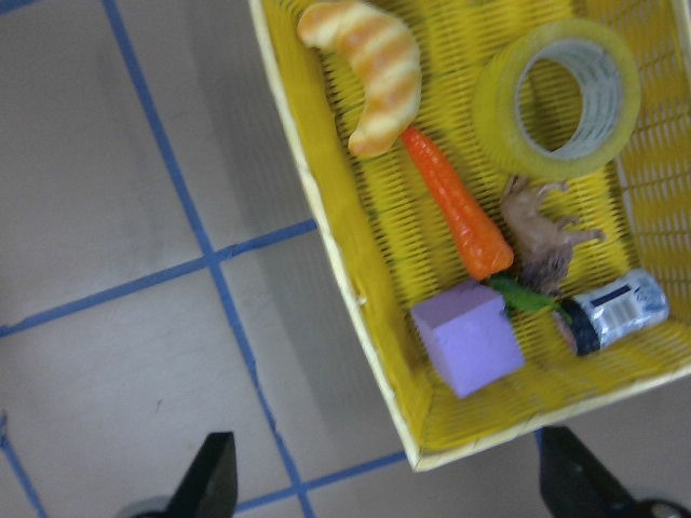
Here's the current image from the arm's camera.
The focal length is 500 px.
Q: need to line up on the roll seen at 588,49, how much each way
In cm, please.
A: Right 15.9 cm, then up 18.8 cm.
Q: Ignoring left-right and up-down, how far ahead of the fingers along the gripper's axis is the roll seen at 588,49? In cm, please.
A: 22.1 cm.
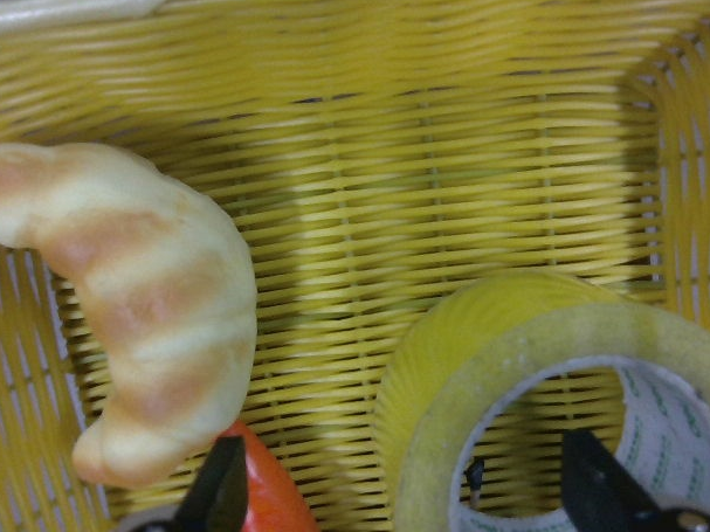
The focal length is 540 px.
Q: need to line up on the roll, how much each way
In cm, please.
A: Right 2.8 cm, then up 4.0 cm.
